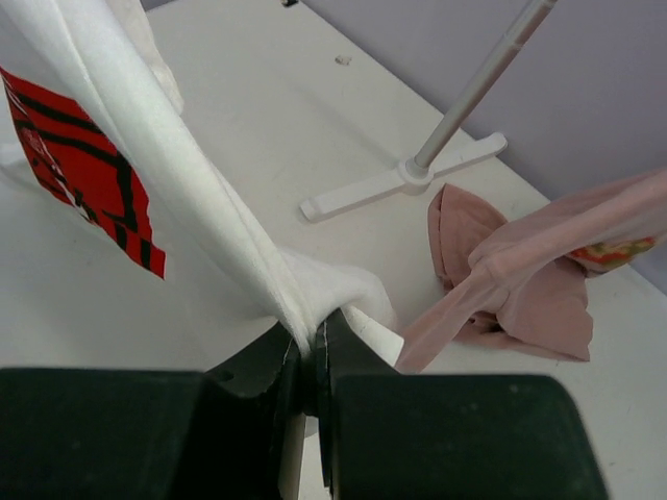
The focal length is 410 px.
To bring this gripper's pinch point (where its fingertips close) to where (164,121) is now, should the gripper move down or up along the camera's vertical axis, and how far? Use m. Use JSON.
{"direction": "up", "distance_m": 0.053}

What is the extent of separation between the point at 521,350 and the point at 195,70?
0.608 m

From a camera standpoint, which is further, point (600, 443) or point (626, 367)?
point (626, 367)

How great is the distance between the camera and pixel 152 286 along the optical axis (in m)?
0.462

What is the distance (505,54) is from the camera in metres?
0.404

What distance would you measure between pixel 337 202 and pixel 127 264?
26.6 centimetres

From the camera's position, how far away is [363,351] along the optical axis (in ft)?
0.298

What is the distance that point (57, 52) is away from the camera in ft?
0.346

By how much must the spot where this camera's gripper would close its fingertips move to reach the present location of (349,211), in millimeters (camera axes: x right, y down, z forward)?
(28, -77, 410)

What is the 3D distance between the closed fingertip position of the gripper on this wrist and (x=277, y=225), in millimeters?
388

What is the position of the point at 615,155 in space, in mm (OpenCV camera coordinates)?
(400, -143, 574)

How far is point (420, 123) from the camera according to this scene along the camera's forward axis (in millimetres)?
658

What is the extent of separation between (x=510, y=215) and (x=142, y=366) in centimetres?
53.3

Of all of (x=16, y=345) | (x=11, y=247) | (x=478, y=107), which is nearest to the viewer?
(x=16, y=345)

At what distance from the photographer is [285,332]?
104mm

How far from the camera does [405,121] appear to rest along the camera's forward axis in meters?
0.653

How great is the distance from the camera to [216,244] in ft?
0.372

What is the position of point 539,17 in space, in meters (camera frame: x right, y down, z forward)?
(0.187, -0.217, 0.367)

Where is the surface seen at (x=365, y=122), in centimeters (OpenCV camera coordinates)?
(4.9, -20.8, 63.5)

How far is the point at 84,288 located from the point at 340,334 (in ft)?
1.451

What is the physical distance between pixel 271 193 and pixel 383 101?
10.25 inches

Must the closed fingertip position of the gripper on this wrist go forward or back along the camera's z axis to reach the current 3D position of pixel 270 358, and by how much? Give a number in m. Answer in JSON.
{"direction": "back", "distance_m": 0.064}

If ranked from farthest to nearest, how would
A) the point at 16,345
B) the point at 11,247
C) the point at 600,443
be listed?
the point at 600,443 → the point at 11,247 → the point at 16,345

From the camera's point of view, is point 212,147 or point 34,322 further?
point 212,147

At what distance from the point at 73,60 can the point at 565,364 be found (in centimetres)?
59.0

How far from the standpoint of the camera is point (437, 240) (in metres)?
0.564

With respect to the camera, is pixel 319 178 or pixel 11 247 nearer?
pixel 11 247
